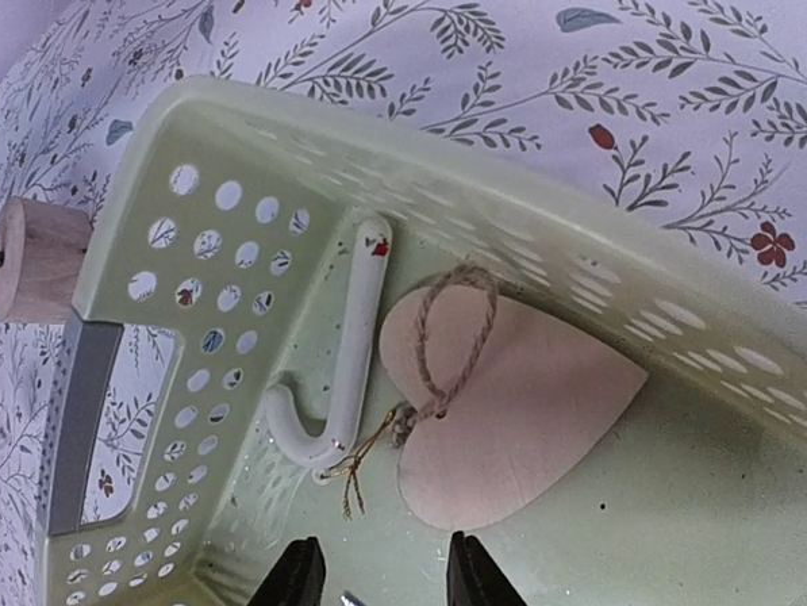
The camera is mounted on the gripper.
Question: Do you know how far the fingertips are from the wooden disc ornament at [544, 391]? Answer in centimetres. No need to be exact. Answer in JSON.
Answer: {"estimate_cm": 7}

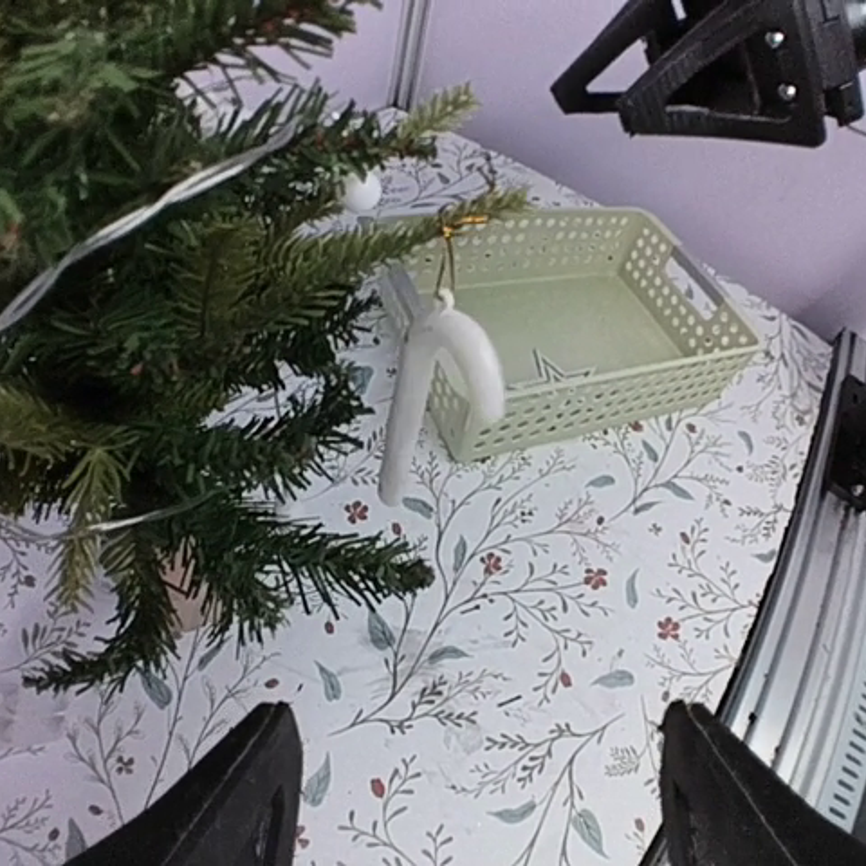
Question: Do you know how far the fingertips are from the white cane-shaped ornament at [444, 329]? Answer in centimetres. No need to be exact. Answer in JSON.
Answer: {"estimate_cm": 11}

